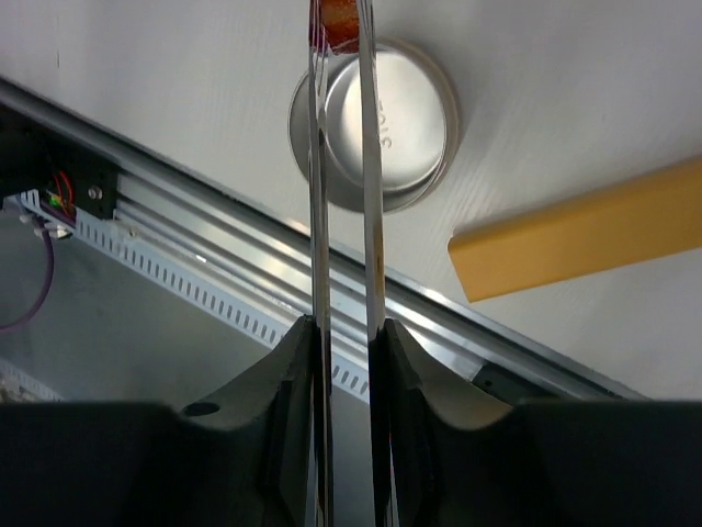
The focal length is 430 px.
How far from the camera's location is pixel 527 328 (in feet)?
1.162

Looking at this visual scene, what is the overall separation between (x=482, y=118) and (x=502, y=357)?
200mm

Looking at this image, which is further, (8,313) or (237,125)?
(8,313)

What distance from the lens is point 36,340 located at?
646mm

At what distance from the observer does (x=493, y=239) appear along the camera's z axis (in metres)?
0.308

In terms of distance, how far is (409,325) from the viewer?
0.394 m

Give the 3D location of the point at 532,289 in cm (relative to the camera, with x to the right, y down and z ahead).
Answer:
(14.0, 1.7, 33.8)

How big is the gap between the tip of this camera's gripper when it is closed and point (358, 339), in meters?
0.277

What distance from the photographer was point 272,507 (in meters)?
0.071

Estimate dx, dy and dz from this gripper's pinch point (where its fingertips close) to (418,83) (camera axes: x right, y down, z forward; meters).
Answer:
(0.045, -0.145, 0.142)

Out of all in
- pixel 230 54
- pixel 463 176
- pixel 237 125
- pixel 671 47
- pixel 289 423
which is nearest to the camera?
pixel 289 423

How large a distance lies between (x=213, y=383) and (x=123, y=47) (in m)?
0.375

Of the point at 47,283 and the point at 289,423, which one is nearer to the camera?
the point at 289,423

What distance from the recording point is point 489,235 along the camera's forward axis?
31.1cm

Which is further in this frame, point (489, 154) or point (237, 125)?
point (237, 125)

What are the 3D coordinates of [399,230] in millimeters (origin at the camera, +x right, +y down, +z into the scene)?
(37, -32, 357)

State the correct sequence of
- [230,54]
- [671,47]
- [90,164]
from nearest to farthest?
[671,47]
[230,54]
[90,164]

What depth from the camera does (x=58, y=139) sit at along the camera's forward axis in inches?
17.25

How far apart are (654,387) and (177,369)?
512 millimetres

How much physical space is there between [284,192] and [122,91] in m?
0.184

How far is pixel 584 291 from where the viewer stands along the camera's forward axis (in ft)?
1.066

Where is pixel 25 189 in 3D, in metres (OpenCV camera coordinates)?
(-0.341, -0.081, 0.439)

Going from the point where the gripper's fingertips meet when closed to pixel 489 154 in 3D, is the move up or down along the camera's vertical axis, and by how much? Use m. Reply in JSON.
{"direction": "up", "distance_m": 0.101}

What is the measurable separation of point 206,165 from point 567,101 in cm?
30.2

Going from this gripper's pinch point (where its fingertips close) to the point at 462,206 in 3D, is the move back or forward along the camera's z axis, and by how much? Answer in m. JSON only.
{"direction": "forward", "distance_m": 0.181}

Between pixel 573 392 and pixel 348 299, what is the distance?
0.690ft

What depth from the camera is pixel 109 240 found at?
487 mm
